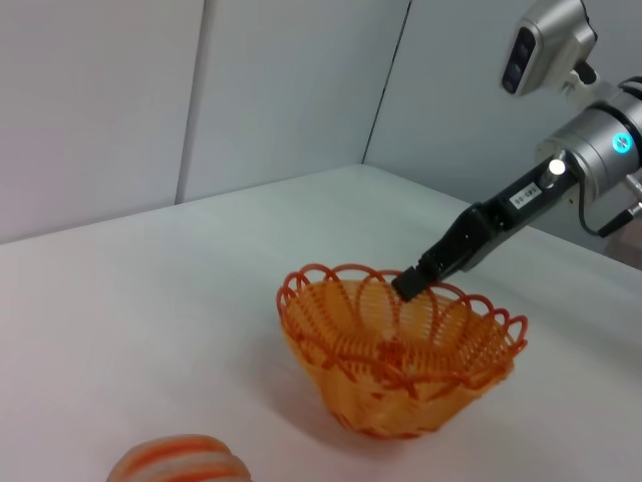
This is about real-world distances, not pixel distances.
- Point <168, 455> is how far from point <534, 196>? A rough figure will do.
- Best guess: 28 cm.
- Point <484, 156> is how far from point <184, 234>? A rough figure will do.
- Best guess: 49 cm.
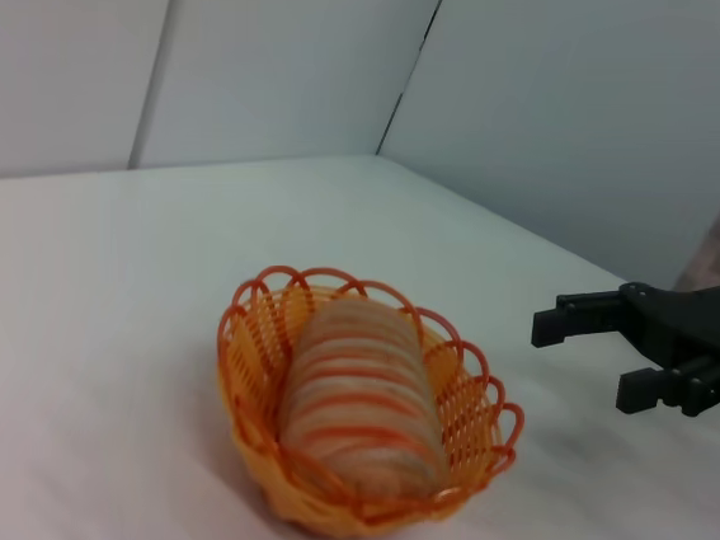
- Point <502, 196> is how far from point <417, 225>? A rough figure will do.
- Best guess: 20 cm.
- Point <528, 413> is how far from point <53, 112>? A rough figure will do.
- Best guess: 35 cm.
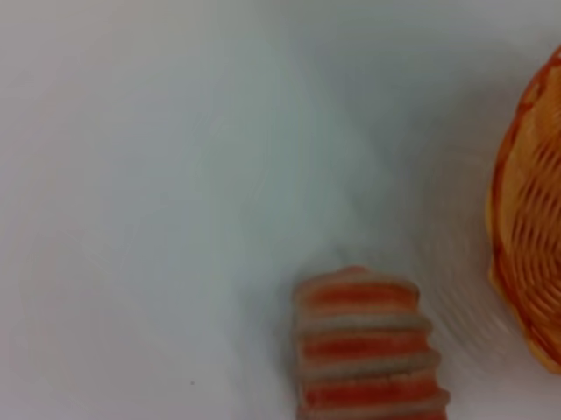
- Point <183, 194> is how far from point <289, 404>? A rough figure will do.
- Best guess: 11 cm.
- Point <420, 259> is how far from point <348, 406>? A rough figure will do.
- Best guess: 9 cm.
